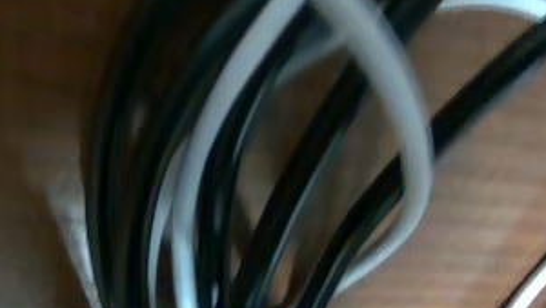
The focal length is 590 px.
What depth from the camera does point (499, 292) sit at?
0.385 ft

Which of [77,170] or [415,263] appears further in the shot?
[415,263]

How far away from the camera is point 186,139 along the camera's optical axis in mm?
81

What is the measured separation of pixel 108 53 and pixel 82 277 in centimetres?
3.5

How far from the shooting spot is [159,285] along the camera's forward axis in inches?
3.57

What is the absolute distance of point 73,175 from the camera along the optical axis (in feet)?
0.26

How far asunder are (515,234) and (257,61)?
6.3 cm

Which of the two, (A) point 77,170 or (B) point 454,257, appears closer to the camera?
(A) point 77,170

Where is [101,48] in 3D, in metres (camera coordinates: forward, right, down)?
(0.074, -0.022, -0.013)

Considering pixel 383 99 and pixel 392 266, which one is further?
pixel 392 266

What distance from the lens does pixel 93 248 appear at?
8.2 centimetres

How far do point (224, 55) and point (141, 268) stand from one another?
0.03 meters

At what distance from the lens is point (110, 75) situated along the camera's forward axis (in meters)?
0.08

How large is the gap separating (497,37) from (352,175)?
2.9cm

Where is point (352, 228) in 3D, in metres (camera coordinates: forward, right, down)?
(0.091, 0.012, 0.011)

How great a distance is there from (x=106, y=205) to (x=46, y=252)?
0.01 meters

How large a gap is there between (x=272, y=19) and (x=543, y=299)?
85 mm

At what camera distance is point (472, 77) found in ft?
0.31

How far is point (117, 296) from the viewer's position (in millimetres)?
84

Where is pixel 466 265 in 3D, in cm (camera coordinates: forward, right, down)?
(11.1, 3.5, 2.1)

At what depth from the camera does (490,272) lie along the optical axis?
114 mm
